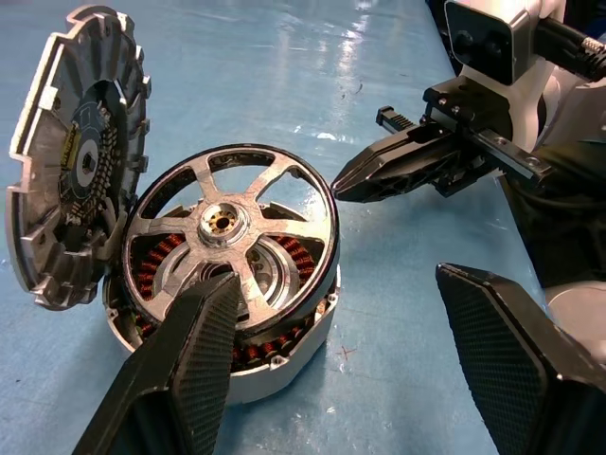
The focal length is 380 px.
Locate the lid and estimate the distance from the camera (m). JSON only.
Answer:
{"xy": [70, 161], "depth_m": 0.098}

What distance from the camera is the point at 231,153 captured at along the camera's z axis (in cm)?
14.9

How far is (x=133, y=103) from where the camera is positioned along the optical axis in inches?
5.13

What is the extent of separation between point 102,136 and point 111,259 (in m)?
0.041

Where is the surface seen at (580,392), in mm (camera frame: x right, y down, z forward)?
(43, 26, 58)

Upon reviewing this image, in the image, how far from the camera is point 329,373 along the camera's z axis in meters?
0.161

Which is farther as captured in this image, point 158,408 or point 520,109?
point 520,109

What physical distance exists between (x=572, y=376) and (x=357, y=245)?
6.28 inches

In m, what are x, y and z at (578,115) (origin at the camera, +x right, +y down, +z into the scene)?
(0.177, -0.073, 0.240)

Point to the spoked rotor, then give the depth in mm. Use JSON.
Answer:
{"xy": [233, 233], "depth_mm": 126}

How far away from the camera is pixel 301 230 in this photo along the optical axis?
0.130 m

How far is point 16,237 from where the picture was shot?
8.2cm

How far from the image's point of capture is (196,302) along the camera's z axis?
0.264 feet

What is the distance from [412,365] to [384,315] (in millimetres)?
27

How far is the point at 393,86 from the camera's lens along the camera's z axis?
38.5cm

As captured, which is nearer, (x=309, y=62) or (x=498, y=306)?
(x=498, y=306)

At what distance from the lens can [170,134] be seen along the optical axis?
27.9 centimetres

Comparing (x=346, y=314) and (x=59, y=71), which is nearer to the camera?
(x=59, y=71)

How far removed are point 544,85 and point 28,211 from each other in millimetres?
239
